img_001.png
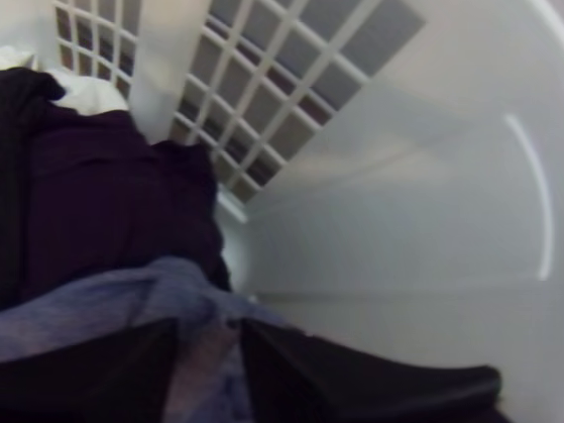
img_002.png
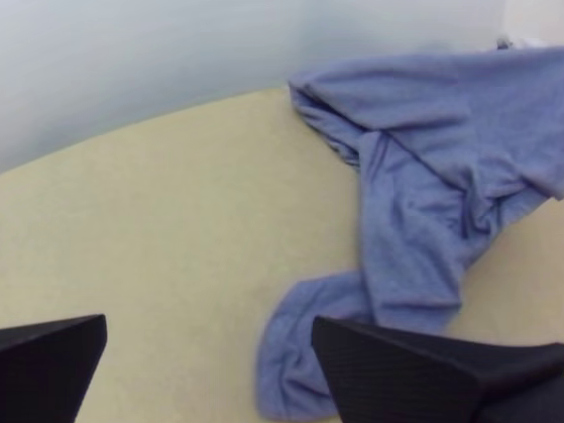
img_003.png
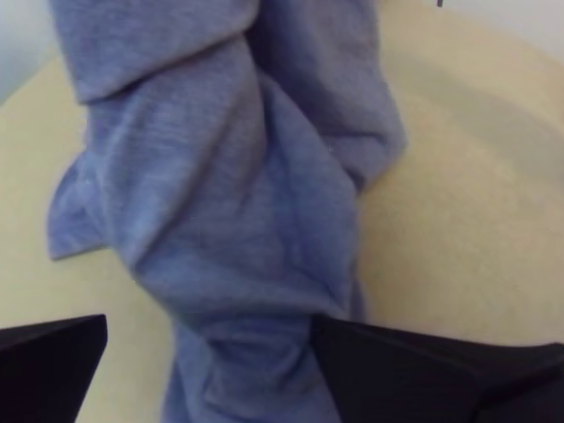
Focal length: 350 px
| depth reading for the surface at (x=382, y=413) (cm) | 7 |
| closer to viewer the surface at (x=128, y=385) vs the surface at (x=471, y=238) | surface at (x=128, y=385) |
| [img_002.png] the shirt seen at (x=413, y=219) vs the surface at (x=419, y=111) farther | surface at (x=419, y=111) |
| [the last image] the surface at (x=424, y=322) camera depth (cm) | 17 |
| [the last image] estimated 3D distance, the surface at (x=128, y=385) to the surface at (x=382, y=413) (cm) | 14 |
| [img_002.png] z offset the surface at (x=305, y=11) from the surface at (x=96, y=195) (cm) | 23 |
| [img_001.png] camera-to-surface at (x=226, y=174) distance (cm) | 22 |
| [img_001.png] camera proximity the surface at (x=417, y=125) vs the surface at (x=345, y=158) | surface at (x=417, y=125) |
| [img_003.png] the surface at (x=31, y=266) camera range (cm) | 20 |
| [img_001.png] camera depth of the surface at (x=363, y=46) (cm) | 11 |
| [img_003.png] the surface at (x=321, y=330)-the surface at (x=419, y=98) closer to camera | surface at (x=321, y=330) |
